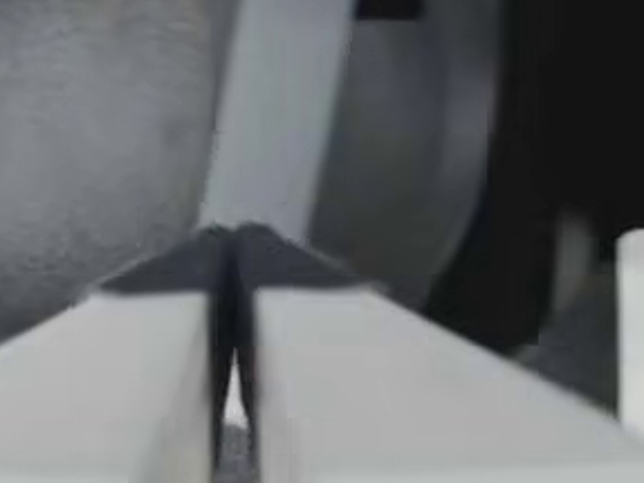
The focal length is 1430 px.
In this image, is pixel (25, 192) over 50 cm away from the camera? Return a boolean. false
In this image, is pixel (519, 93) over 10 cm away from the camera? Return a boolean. true
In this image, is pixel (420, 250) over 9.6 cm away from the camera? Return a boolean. true
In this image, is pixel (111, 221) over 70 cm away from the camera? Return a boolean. false
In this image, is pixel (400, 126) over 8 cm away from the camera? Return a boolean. true
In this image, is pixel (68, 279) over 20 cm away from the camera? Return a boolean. true
